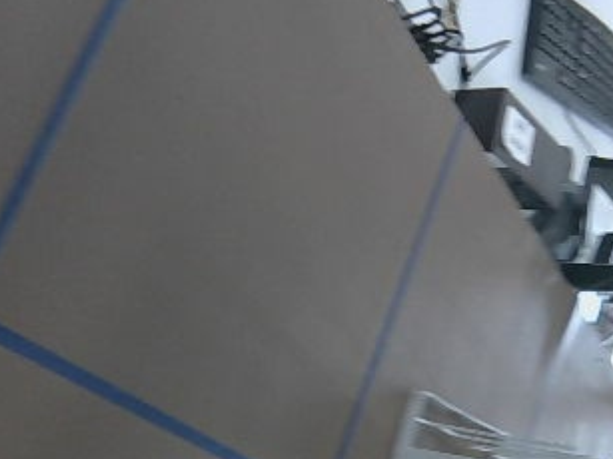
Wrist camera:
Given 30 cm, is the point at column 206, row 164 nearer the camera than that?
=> no
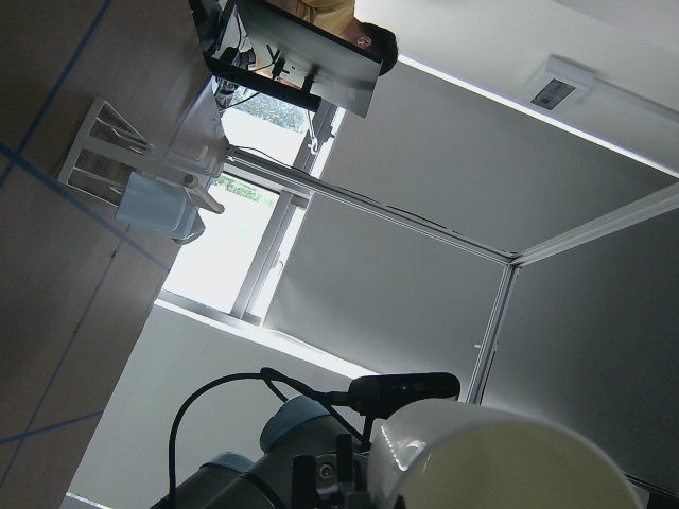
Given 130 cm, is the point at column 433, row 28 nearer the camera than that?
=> no
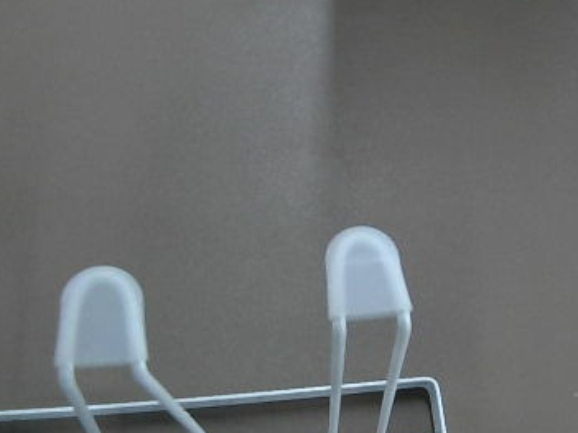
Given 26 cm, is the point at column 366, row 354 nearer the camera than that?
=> no
